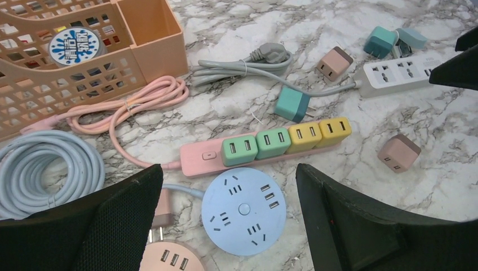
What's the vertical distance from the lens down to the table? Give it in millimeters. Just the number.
345
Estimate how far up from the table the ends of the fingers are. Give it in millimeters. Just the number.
199
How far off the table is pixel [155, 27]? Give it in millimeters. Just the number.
28
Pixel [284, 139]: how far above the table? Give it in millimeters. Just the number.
74
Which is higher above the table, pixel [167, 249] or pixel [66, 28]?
pixel [66, 28]
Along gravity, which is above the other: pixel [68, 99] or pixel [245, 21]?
pixel [68, 99]
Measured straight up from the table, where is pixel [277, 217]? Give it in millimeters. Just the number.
29
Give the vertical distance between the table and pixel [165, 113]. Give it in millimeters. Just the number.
0
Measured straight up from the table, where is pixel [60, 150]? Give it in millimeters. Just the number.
46
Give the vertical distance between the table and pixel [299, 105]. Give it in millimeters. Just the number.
27
